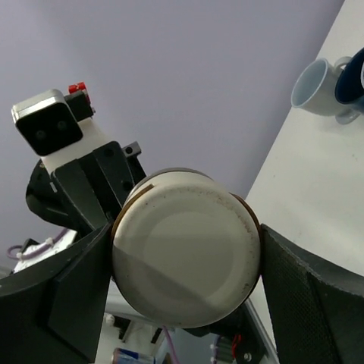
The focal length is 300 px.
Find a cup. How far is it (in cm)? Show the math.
Location: (185, 258)
Edge pixels: (118, 216), (255, 285)
Size in the image = sqrt((255 - 118)^2 + (285 - 216)^2) = 153 px
Real size ≈ 6.3 cm
Distance from the camera = focal length * real size / size in the image = 300 * 6.3 / 153 = 12.4 cm
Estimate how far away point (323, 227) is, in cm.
46.9
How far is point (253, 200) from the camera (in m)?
0.729
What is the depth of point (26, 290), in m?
0.064
